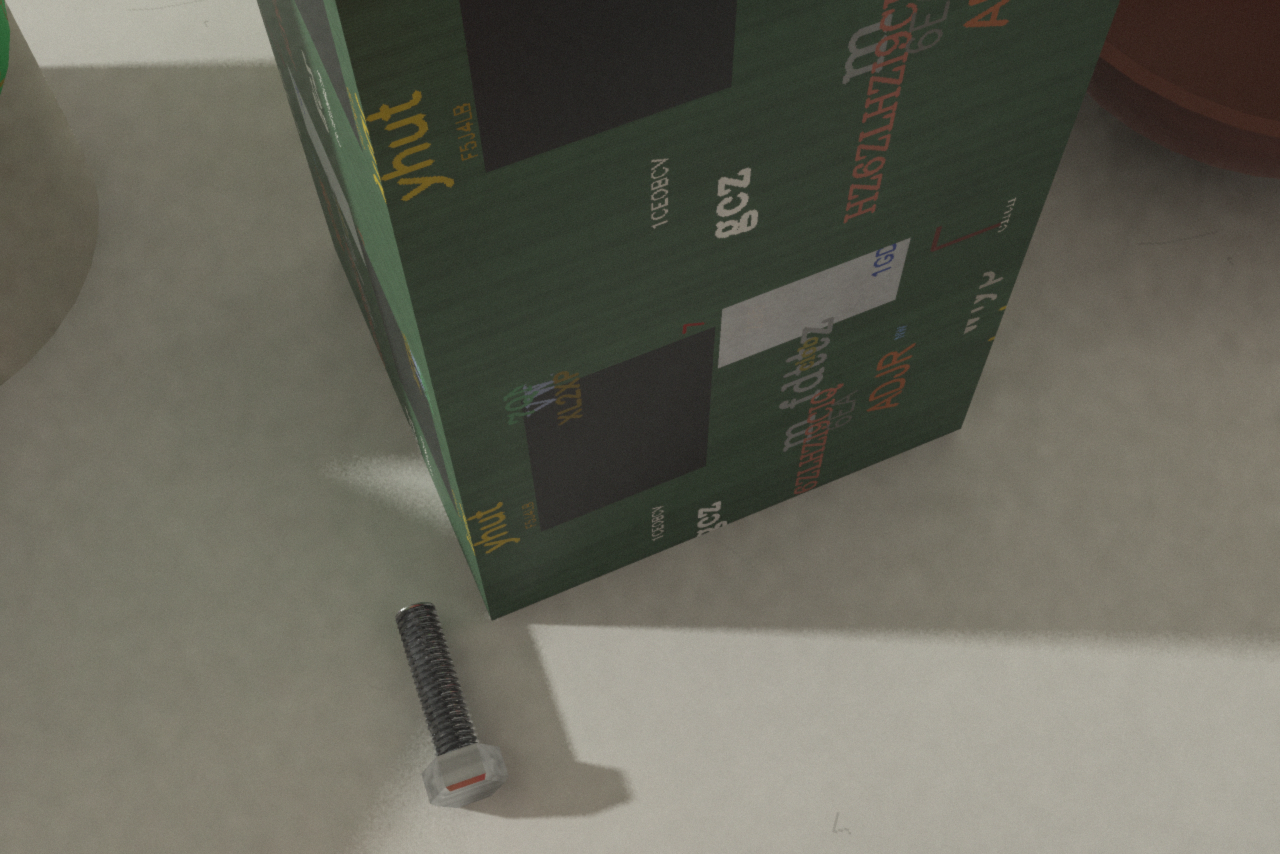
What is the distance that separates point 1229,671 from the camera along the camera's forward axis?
0.698ft

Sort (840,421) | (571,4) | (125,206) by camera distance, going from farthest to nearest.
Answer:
1. (125,206)
2. (840,421)
3. (571,4)

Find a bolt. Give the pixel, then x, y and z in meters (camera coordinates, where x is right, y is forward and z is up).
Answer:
(446, 716), at (-0.026, 0.203, -0.038)

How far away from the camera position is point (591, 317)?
0.16 metres

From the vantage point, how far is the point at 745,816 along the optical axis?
0.20m

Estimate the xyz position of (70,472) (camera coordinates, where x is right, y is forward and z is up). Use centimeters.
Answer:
(-8.5, 22.9, -0.7)

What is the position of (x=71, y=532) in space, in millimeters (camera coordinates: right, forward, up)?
(-83, 224, -15)

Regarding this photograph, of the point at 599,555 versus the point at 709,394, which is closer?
the point at 709,394

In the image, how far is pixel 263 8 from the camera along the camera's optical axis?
0.627ft

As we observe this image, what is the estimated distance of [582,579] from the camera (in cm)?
21.7

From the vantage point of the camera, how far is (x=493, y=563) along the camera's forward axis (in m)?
0.20

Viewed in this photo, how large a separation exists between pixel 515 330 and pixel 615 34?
3.9 cm

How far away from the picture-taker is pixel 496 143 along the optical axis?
0.13m

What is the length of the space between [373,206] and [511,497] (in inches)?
2.06

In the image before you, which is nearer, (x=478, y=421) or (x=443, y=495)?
(x=478, y=421)

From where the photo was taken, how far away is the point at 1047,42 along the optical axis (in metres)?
0.15

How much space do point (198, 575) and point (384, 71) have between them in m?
0.12
